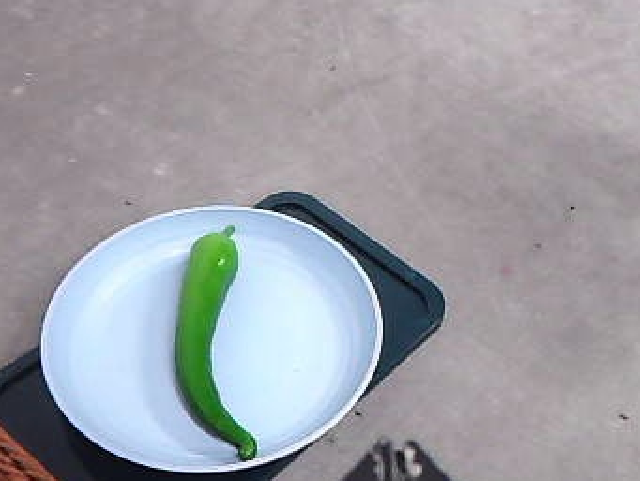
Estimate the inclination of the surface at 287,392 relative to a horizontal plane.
roughly 2 degrees
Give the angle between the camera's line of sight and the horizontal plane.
roughly 47 degrees
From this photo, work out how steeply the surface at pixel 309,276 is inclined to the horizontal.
roughly 28 degrees
